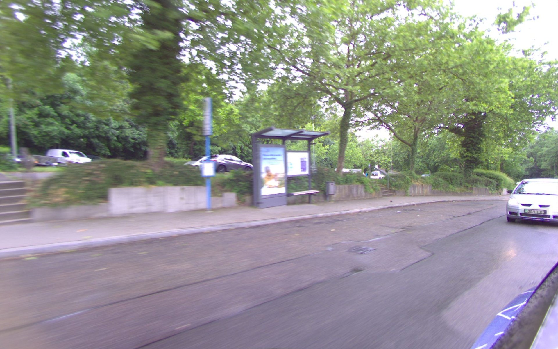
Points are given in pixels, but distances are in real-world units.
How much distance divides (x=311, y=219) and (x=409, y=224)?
9.96 feet

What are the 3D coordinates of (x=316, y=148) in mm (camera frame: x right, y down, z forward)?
(9071, -4754, 62627)

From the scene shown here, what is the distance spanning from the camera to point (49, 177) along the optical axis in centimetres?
764

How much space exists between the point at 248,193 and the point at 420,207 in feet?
27.8

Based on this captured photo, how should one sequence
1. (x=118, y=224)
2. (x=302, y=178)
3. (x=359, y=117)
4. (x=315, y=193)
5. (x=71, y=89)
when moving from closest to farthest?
(x=118, y=224), (x=71, y=89), (x=315, y=193), (x=302, y=178), (x=359, y=117)

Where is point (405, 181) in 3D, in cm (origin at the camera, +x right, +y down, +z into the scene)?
(881, 68, 1946)

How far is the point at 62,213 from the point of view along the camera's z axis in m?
7.12

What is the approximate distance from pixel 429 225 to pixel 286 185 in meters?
5.18

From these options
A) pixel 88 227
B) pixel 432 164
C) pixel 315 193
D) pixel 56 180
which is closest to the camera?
pixel 88 227

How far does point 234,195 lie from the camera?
10.4m

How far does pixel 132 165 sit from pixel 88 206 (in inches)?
64.2

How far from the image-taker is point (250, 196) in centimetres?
1087

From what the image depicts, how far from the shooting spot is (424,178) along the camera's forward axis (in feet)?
68.8

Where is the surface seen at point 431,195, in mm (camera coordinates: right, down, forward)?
(10779, 1586, 19921)

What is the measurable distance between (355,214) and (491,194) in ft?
69.7

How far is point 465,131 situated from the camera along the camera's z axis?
2534 centimetres

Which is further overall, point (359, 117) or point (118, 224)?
point (359, 117)

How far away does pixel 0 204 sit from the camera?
6812mm

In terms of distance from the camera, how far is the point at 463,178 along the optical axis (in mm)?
23910

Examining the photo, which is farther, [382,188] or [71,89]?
[382,188]

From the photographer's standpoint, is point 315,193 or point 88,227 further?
point 315,193

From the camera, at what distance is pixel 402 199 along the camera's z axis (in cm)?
1597

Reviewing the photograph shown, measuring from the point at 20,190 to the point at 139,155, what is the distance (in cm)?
3366
